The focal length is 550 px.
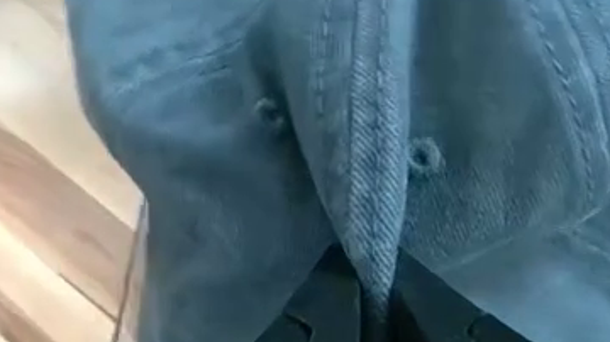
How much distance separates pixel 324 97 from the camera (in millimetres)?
96

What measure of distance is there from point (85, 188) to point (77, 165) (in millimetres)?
16

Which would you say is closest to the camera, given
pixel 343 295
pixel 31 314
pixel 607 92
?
pixel 343 295

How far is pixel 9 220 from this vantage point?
12.70 inches

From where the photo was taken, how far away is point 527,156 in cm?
11.1

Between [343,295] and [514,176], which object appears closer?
[343,295]

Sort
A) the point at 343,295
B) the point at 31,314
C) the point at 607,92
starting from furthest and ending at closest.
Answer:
1. the point at 31,314
2. the point at 607,92
3. the point at 343,295

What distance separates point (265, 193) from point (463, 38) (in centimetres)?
5.3

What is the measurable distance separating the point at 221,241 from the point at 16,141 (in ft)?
0.887

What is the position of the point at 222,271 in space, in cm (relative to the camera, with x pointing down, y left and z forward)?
(2.1, 1.7, 11.6)

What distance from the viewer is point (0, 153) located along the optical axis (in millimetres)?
334

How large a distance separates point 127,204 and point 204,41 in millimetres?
209

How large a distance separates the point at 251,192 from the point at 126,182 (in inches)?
8.72

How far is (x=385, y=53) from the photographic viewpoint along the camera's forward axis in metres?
0.097

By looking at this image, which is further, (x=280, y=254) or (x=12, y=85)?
(x=12, y=85)

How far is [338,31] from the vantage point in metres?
0.098

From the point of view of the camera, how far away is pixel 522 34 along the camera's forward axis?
110 mm

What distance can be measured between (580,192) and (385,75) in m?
0.049

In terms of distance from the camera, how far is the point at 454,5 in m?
0.115

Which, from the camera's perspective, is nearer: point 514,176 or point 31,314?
point 514,176

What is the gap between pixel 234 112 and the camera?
0.115 meters

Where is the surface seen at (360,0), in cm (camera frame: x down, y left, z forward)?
(-3.1, -1.0, 10.0)

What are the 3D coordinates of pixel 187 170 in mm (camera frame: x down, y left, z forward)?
(0, 25, 116)
